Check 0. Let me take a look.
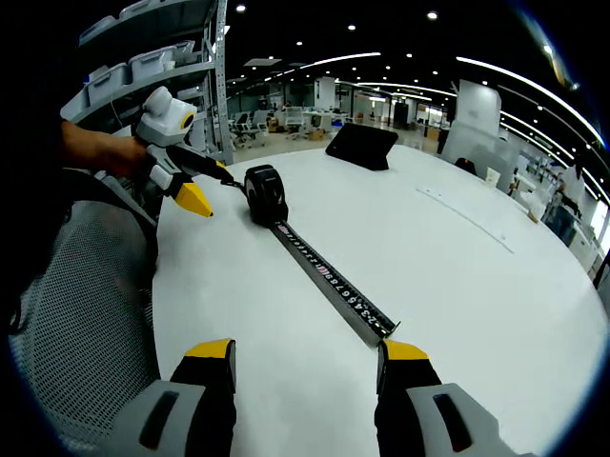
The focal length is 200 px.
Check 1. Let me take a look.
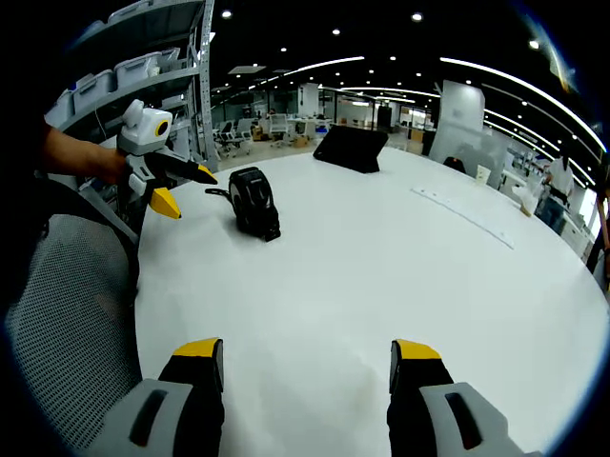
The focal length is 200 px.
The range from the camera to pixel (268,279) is 8in.
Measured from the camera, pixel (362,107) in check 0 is 180in away.
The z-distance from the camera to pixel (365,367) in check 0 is 6in.
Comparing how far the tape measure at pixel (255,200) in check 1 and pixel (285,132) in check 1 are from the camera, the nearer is the tape measure at pixel (255,200) in check 1.
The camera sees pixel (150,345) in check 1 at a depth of 5in.
